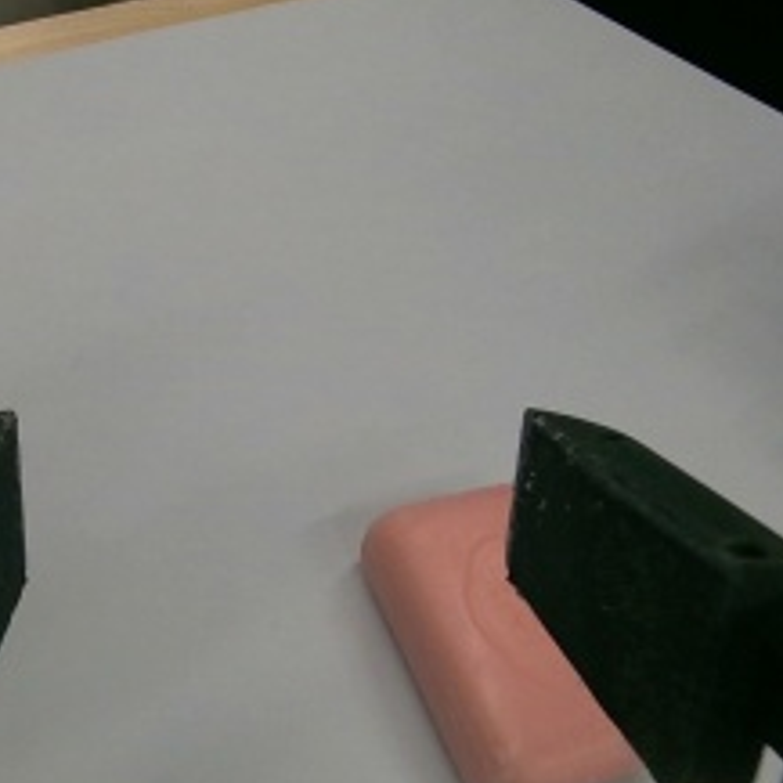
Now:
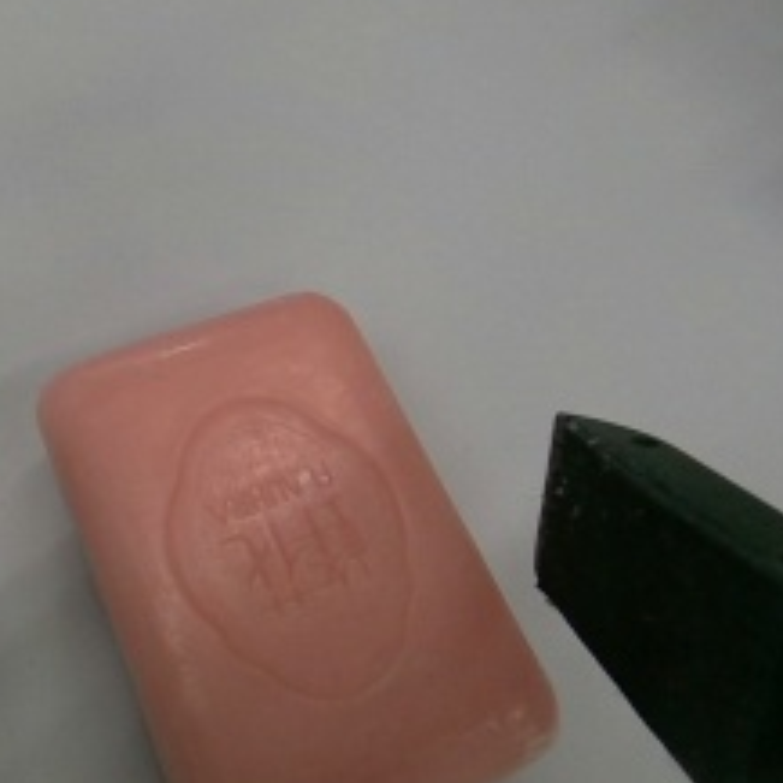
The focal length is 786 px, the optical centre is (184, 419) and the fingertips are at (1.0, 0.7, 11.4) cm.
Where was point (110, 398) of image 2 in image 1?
[429, 522]
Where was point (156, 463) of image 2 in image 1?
[456, 560]
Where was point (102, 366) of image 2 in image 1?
[419, 505]
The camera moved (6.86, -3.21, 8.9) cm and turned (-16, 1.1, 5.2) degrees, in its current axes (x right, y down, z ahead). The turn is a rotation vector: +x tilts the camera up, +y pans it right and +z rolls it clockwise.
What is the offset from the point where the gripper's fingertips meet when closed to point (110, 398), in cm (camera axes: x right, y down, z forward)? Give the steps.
Match in image 1: (429, 522)
Lens distortion: small
With the camera's turn undone = (429, 522) rotated by (16, -1.1, -5.2) degrees = (412, 279)
Shift in x = 412 − 110 = 302 px
Pixels from centre = 412 − 184 = 228 px
Depth = (focal length × move right − pixels from centre × move ahead) / shift = (786 × 6.86 − 228 × 8.9) / 302 = (5391.96 − 2029.2) / 302 = 3362.76 / 302 = 11.1 cm
Right of the camera = (x − centre x) × depth / focal length = (110 − 184) × 11.1 / 786 = -1.0 cm
Down from the camera = (y − centre y) × depth / focal length = (398 − 419) × 11.1 / 786 = -0.3 cm
Offset = (right, down, depth) − fingertips = (-1.0, -0.3, 11.1) − (1.0, 0.7, 11.4) = (-2.0, -1.0, -0.3) cm
Is that point where the fingertips would close? maybe
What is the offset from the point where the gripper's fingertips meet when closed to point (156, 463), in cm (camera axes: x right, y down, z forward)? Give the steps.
Match in image 1: (456, 560)
Lens distortion: small
With the camera's turn undone = (456, 560) rotated by (16, -1.1, -5.2) degrees = (439, 315)
Shift in x = 439 − 156 = 283 px
Pixels from centre = 439 − 184 = 255 px
Depth = (focal length × move right − pixels from centre × move ahead) / shift = (786 × 6.86 − 255 × 8.9) / 283 = (5391.96 − 2269.5) / 283 = 3122.46 / 283 = 11.0 cm
Right of the camera = (x − centre x) × depth / focal length = (156 − 184) × 11.0 / 786 = -0.4 cm
Down from the camera = (y − centre y) × depth / focal length = (463 − 419) × 11.0 / 786 = 0.6 cm
Offset = (right, down, depth) − fingertips = (-0.4, 0.6, 11.0) − (1.0, 0.7, 11.4) = (-1.4, -0.1, -0.4) cm
Is that point where the fingertips would close? yes
